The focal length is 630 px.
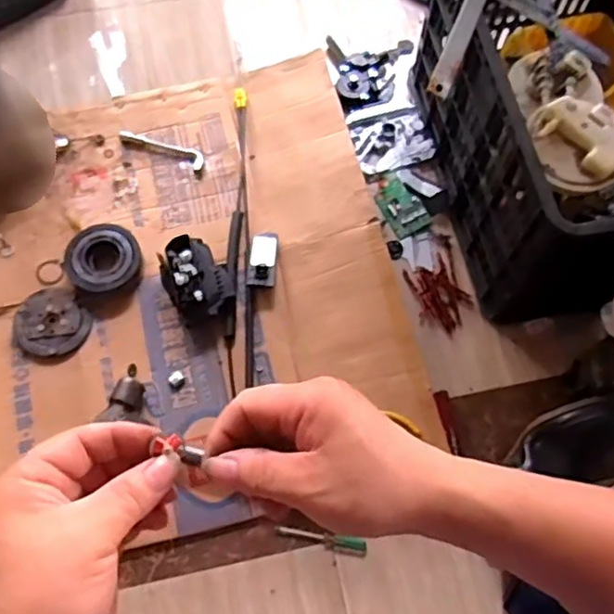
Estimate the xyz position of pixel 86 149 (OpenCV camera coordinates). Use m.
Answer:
(-0.348, -0.248, 1.016)

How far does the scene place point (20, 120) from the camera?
0.958m

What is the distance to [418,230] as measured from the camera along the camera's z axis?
975 mm

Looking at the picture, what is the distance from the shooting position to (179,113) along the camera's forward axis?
104.2cm

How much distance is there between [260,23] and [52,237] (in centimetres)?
52.9

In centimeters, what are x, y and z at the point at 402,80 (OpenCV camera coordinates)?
(16.4, -38.3, 107.9)

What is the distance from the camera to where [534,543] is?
29.4cm

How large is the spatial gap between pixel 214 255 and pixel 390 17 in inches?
22.34

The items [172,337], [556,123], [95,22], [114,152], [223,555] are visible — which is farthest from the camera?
[95,22]

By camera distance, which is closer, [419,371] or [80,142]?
[419,371]

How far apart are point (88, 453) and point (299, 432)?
4.17 inches

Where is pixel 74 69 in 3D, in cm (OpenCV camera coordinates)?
(-39.2, -40.2, 109.4)

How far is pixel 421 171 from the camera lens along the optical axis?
1.016 meters

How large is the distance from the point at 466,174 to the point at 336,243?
209 millimetres

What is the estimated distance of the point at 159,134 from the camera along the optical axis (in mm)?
1028

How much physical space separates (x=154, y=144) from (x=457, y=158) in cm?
47.4

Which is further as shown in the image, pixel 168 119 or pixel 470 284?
pixel 168 119

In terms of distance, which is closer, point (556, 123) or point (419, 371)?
point (556, 123)

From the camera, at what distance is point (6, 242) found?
3.146 ft

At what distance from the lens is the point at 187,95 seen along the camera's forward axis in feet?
3.467

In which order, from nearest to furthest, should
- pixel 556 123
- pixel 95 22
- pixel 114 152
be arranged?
1. pixel 556 123
2. pixel 114 152
3. pixel 95 22

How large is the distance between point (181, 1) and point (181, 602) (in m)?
1.000

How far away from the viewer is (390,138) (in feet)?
3.347
